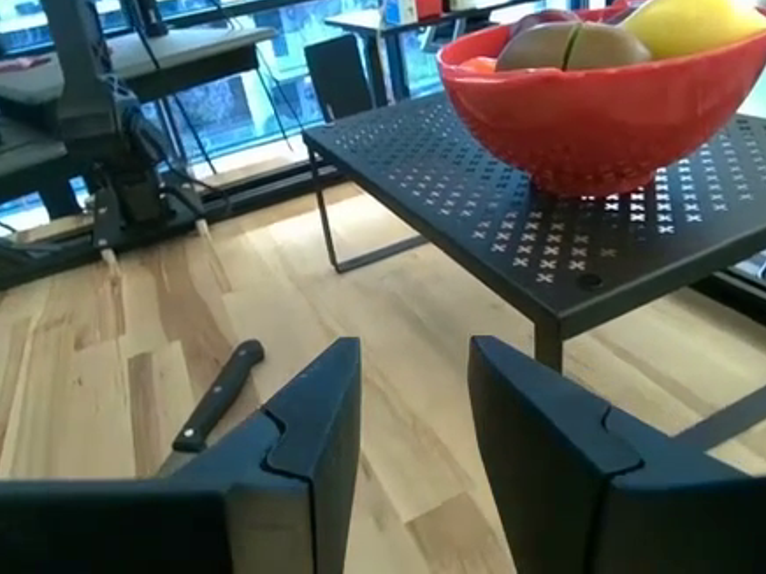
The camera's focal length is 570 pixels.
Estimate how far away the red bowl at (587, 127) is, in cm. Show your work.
Physical span ≈ 11.7 cm
Opposite edges: (461, 117), (743, 98)
Apparent span = √((743 - 461)² + (117 - 98)²) = 283 px
Depth = focal length · physical span / apparent span = 570 · 11.7 / 283 = 23.6 cm
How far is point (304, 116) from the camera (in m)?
3.730
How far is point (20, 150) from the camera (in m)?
0.875
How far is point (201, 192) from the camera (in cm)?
72.0
